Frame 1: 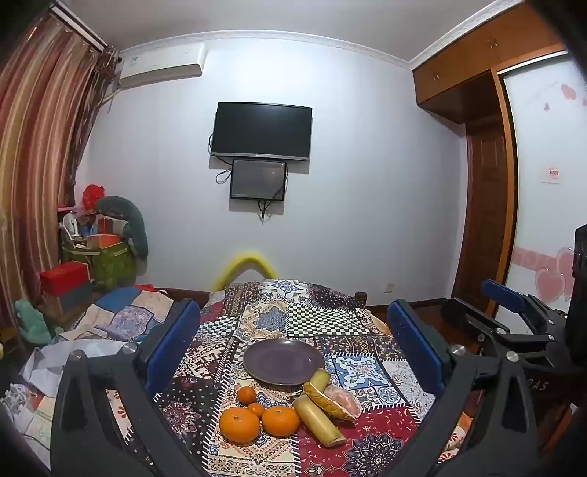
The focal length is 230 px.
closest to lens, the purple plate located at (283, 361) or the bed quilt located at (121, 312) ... The purple plate.
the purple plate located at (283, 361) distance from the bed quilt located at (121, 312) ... 32.4 inches.
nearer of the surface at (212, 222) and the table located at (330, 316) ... The table located at (330, 316).
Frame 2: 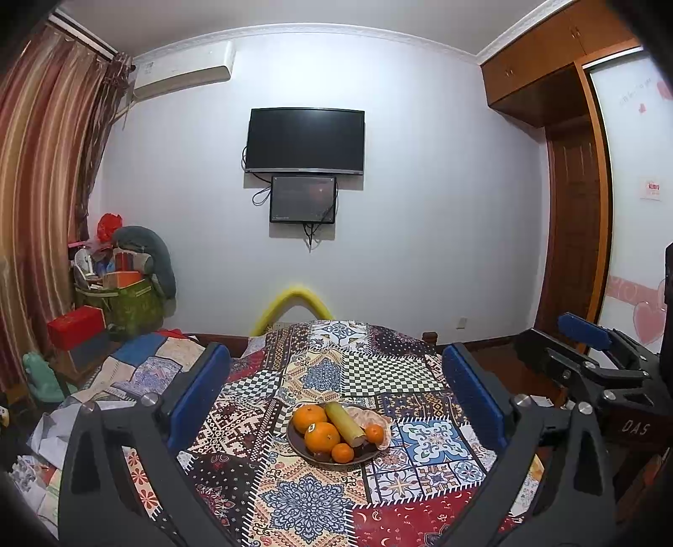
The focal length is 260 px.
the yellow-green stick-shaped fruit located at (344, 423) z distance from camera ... 15.3 inches.
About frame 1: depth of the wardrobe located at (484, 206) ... 61.9 inches.
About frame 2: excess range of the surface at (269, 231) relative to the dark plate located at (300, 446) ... 47.5 inches.
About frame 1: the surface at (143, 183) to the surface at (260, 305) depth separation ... 28.5 inches.
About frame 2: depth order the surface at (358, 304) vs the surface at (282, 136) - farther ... The surface at (358, 304).
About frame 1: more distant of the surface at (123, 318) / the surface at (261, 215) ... The surface at (261, 215).
